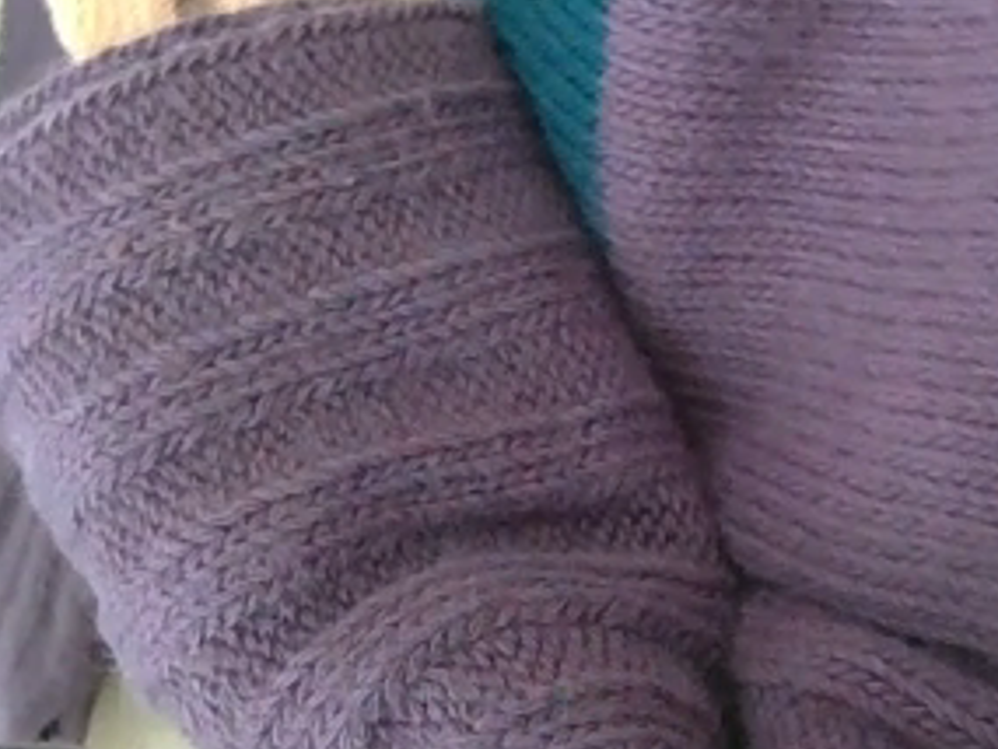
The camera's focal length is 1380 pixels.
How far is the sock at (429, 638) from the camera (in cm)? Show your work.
True size ≈ 3.8 cm
Edges: (201, 747), (704, 509)
Size in the image = √((704 − 201)² + (747 − 509)²) = 556 px
Distance from the camera = focal length × true size ÷ size in the image = 1380 × 3.8 ÷ 556 = 9.4 cm
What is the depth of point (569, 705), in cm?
8.4
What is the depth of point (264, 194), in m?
0.098
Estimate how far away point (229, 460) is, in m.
0.093
